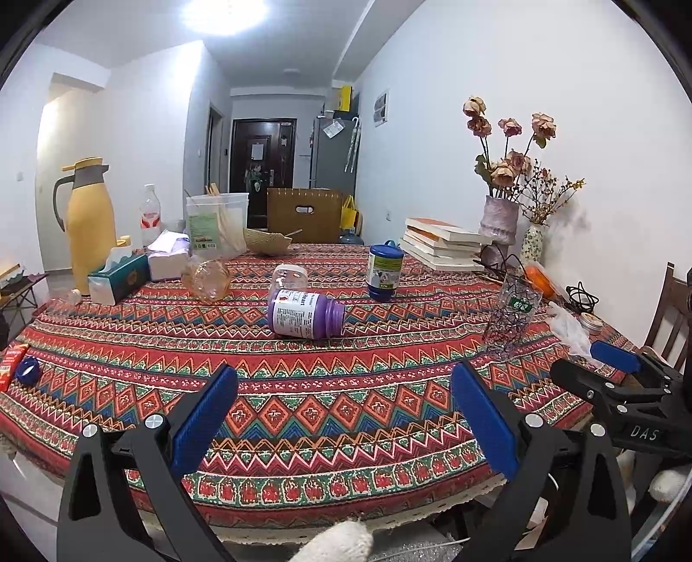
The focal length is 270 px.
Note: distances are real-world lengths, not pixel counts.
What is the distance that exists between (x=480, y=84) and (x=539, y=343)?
1189mm

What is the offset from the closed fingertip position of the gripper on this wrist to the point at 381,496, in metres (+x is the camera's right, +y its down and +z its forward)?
(0.030, 0.129, 0.033)

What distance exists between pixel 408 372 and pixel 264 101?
16.931 feet

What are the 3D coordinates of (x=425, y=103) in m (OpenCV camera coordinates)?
(0.533, -1.205, 1.351)

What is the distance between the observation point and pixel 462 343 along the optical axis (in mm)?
375

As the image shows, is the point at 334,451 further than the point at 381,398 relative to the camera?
No

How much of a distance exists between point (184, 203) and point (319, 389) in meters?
2.893

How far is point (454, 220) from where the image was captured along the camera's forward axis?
126.4 cm

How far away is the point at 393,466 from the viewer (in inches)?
7.38

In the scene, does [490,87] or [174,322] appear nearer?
[174,322]

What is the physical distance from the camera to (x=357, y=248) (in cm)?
86.6

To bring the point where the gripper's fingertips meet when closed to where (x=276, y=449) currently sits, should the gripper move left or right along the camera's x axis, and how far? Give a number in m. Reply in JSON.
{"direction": "left", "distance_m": 0.058}

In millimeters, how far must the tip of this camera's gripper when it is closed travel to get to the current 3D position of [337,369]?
189

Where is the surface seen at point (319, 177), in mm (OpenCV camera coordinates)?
(-293, -1383, 3049)

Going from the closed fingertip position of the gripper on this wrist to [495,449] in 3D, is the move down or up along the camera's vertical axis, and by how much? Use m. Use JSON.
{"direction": "down", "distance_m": 0.018}

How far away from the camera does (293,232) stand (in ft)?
4.244

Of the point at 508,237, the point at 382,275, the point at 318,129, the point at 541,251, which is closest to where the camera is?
the point at 382,275

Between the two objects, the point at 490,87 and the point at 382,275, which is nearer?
the point at 382,275

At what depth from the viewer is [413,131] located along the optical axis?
1.579 m

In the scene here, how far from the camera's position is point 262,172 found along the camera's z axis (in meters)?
4.385

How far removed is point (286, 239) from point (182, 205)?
2.372 metres

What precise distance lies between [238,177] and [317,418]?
501.3cm

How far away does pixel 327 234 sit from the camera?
1.328 m

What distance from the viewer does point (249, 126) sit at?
3975 mm

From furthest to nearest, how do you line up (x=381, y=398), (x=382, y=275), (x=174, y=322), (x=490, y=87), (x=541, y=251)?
(x=490, y=87), (x=541, y=251), (x=382, y=275), (x=174, y=322), (x=381, y=398)

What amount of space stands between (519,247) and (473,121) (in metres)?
0.446

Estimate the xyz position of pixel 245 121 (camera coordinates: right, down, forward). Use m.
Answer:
(-1.777, -3.086, 3.907)
